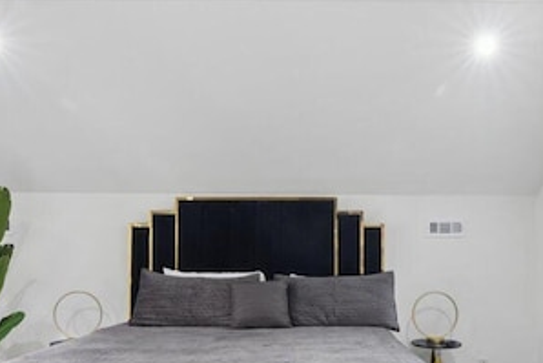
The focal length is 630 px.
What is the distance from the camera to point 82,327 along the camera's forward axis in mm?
4740

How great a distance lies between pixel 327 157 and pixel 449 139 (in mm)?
873

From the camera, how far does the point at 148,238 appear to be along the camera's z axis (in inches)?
187

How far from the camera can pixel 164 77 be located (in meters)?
4.25

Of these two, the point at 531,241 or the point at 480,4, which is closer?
the point at 480,4

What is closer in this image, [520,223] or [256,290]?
[256,290]

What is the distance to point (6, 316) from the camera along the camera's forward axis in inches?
186

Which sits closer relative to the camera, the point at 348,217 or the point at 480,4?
the point at 480,4

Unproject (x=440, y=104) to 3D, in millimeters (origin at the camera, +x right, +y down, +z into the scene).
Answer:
(1146, -508, 4304)

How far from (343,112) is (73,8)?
180 centimetres

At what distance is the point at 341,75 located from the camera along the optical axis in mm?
4205

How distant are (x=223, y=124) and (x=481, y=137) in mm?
1818

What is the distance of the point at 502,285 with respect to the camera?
4.66 meters

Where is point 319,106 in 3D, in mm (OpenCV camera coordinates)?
(335, -497, 4367)

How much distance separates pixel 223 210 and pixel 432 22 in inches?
77.1

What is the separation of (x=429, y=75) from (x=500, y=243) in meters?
1.47

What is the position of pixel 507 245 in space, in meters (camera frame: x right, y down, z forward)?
(1.80, 0.49, 4.71)

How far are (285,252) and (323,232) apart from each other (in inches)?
12.6

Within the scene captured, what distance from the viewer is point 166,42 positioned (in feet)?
13.4

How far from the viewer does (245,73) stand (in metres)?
4.22

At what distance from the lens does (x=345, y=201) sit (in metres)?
4.78
